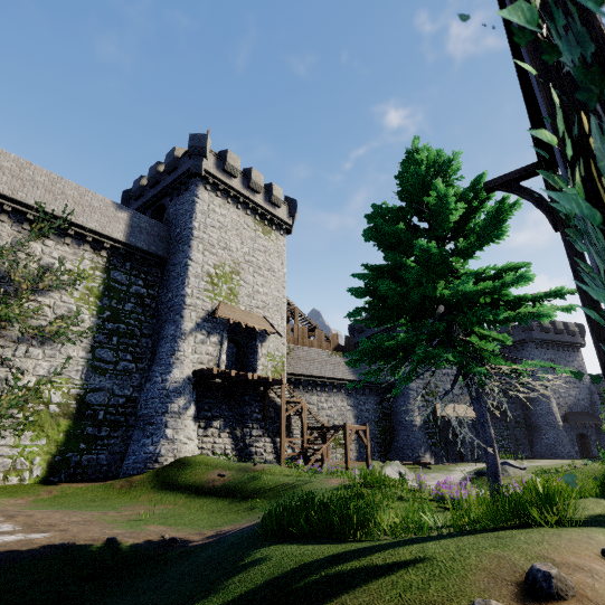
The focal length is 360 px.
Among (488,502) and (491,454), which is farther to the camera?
(491,454)

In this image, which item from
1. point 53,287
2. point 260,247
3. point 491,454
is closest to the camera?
point 491,454

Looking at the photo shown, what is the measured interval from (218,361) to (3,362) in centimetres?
1086

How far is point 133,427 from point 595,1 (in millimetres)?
24584

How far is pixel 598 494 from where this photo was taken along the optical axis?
7.18 metres

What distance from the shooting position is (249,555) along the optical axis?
16.8 feet

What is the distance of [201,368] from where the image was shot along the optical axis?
21.1 meters

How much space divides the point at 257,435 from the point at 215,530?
14.8 m

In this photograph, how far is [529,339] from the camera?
46.0m

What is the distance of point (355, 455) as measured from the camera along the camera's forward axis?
3355 cm

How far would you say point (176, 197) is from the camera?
1067 inches

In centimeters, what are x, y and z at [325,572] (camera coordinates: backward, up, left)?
(-373, -282, -25)

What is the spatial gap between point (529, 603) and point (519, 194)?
7.17m

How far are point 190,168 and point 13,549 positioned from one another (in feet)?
76.8

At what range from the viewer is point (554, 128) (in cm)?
145

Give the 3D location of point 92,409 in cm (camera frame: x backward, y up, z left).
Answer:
(-1978, -594, 1161)

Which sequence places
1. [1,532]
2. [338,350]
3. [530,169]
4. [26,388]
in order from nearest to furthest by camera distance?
[530,169] < [1,532] < [26,388] < [338,350]

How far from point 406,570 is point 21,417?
66.9 feet

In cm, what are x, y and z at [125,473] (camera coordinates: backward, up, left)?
(-1851, -886, 914)

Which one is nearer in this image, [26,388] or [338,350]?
[26,388]

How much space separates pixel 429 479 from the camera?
74.0 feet

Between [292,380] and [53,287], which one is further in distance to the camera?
[292,380]

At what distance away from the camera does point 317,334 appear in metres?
35.4
